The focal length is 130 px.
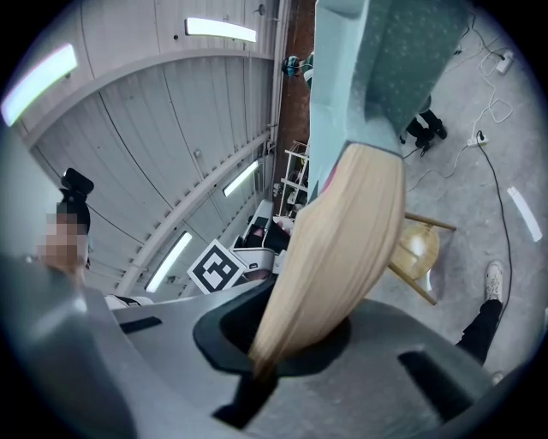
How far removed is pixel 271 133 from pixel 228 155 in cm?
142.3

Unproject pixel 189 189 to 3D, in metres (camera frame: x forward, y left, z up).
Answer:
(1.996, 1.498, 0.460)

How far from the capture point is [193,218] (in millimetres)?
2387

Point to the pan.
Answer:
[376,69]

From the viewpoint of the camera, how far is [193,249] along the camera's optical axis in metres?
2.745

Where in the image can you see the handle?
[342,249]

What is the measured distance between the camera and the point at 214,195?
2.723m

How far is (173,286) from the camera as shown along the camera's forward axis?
7.714ft

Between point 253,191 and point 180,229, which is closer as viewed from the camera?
point 180,229

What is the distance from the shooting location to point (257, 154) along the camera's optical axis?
365.5 cm

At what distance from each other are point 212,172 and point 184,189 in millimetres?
651

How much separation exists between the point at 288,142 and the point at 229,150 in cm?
185.3

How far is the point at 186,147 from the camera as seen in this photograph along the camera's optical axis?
5.148 feet

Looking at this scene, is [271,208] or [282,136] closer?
[271,208]

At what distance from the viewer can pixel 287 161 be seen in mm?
3998

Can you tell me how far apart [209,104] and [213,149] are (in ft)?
2.607

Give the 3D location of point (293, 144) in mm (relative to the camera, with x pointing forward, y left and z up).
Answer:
(3458, -526, 2089)

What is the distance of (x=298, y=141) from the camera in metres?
3.313

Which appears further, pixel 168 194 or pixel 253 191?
pixel 253 191
